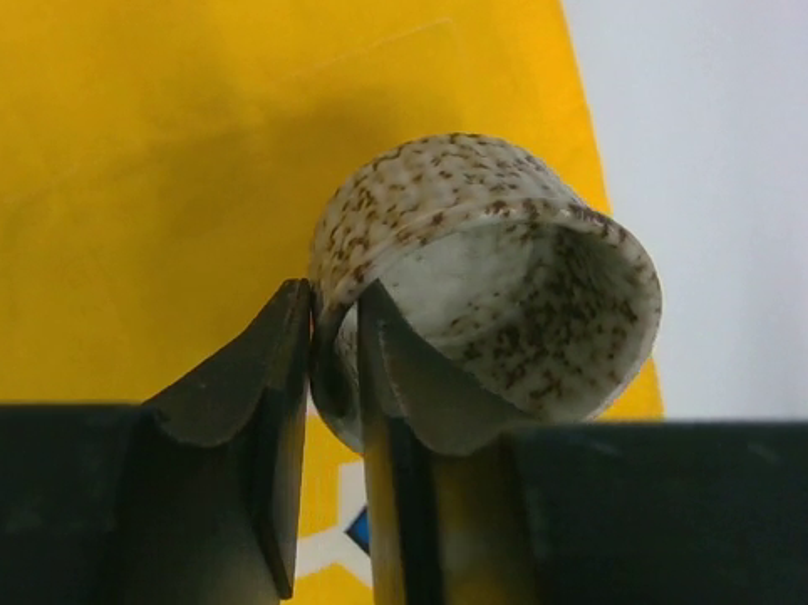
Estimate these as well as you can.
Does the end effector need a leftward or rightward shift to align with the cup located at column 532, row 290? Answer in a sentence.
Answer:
With respect to the fingers, the cup located at column 532, row 290 is located on the right.
